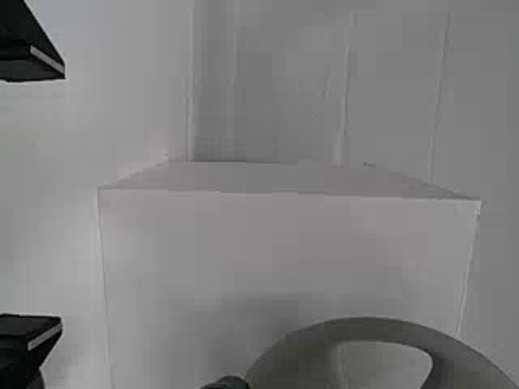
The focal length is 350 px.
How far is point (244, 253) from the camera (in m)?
0.387
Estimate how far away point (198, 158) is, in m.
0.955
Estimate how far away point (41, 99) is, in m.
0.277
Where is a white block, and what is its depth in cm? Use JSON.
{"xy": [257, 250], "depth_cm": 38.5}
